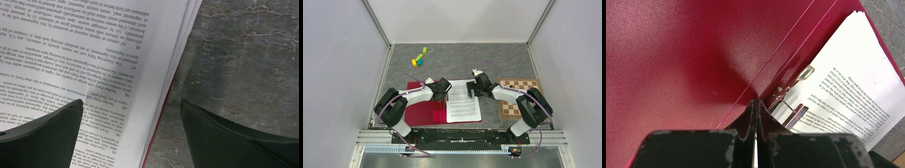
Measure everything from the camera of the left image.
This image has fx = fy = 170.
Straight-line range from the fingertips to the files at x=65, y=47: 0.078 m.
